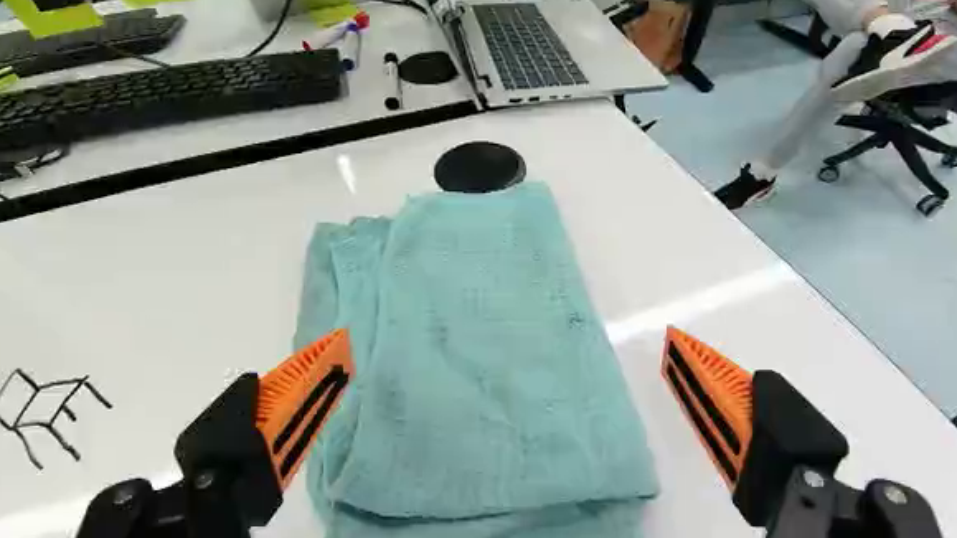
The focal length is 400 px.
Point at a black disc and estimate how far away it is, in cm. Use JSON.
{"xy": [479, 167], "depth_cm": 39.2}
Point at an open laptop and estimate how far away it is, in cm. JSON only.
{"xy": [540, 48], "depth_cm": 52.8}
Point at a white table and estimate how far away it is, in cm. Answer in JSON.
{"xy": [141, 271], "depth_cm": 31.1}
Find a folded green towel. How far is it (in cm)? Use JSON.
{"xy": [490, 350], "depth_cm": 25.2}
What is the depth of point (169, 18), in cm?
60.4
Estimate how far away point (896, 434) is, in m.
0.228
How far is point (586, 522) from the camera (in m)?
0.193
